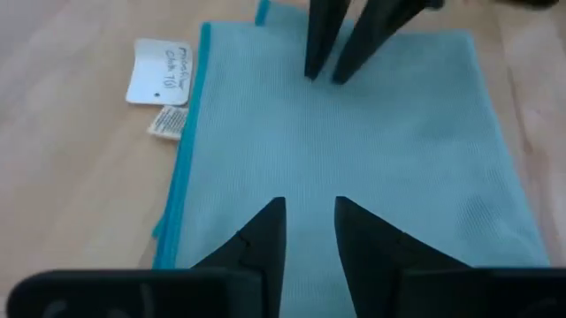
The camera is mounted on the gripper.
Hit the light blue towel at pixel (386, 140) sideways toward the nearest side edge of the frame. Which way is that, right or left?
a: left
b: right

b

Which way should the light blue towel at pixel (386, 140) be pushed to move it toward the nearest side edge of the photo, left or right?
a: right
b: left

a

